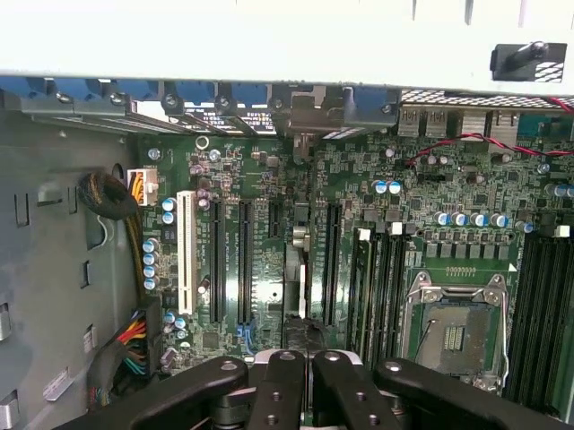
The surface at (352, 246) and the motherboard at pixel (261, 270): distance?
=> 6.8 cm
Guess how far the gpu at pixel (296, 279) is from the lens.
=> 25.6 cm
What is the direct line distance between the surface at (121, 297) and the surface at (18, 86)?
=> 15.4 cm
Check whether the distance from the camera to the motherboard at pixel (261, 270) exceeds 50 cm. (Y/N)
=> N
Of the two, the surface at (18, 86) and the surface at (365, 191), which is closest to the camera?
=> the surface at (18, 86)
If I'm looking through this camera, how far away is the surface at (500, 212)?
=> 25.0 cm
